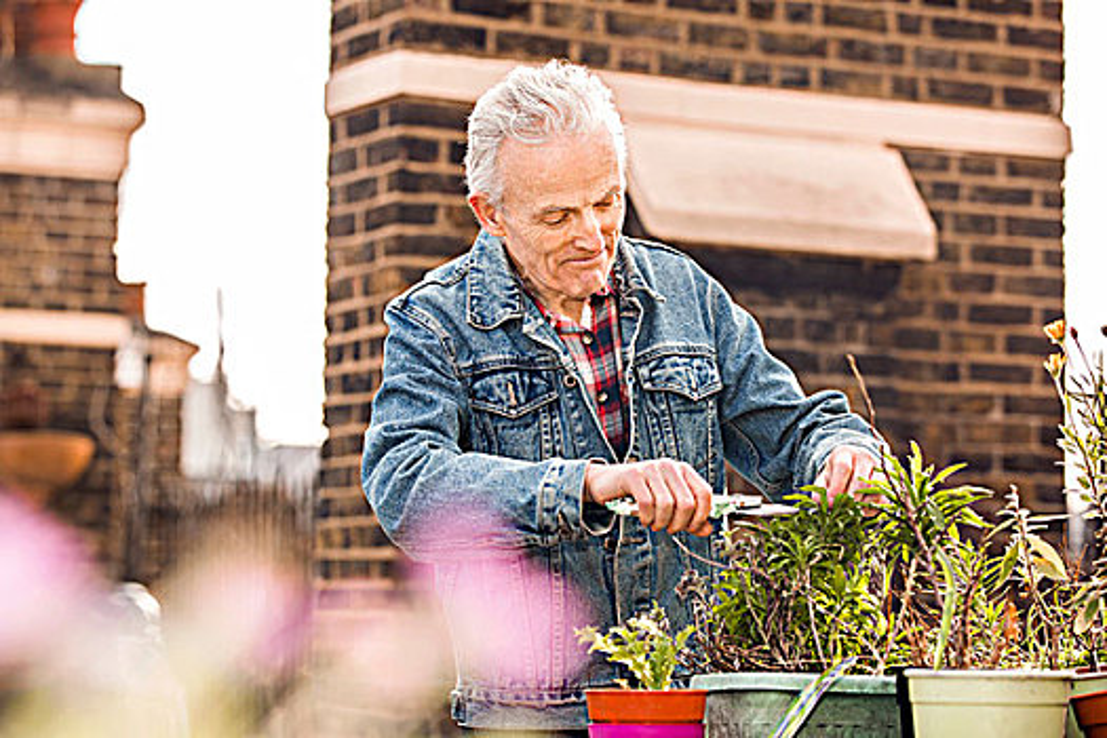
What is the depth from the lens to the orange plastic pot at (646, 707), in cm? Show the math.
Edge pixels: (585, 704), (706, 704)
True span across the line of sight ≈ 10.0 cm
Span in the image = 706 − 585 = 121 px
Focal length ≈ 3000 px
Distance from the camera = focal length × true span / span in the image = 3000 × 10.0 / 121 = 247.9 cm
